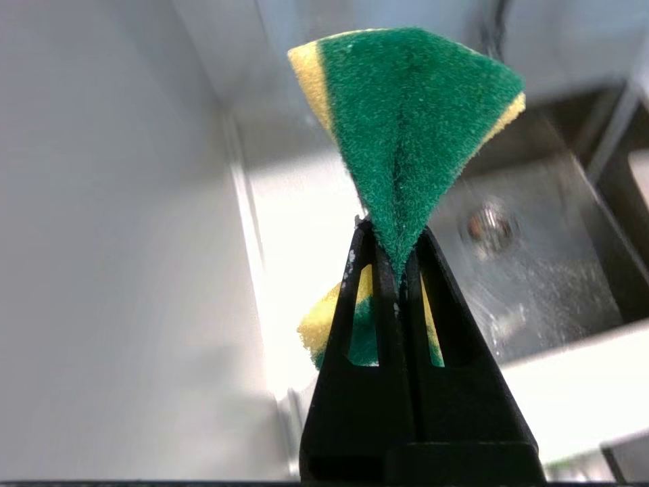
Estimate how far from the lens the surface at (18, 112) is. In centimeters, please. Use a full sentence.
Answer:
The surface at (18, 112) is at a depth of 24.2 centimeters.
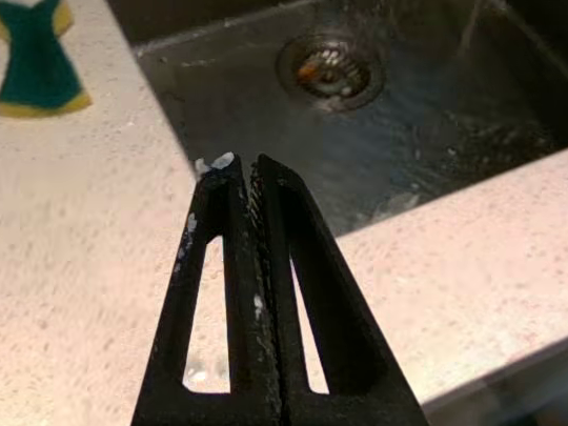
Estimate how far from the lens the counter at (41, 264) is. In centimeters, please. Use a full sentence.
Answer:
The counter at (41, 264) is at a depth of 37.8 centimeters.
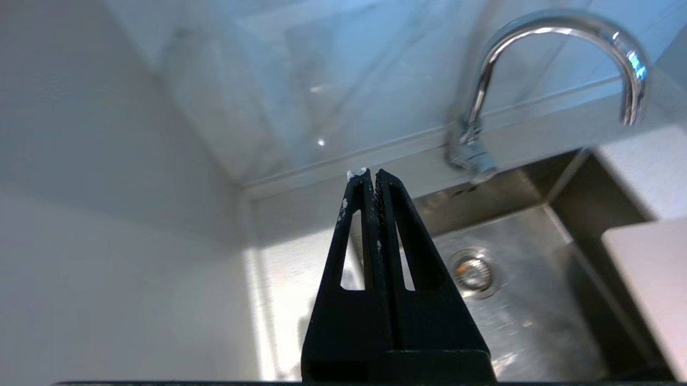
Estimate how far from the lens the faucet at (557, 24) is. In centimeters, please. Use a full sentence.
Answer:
The faucet at (557, 24) is at a depth of 38.0 centimeters.
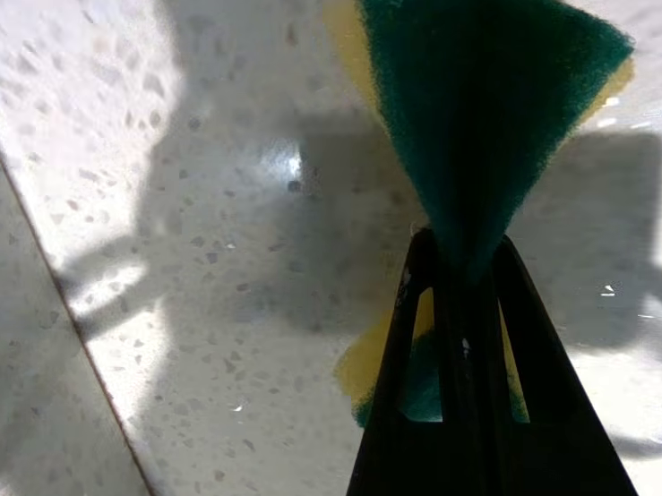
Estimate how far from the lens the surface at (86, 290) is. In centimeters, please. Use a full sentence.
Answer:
The surface at (86, 290) is at a depth of 18.2 centimeters.
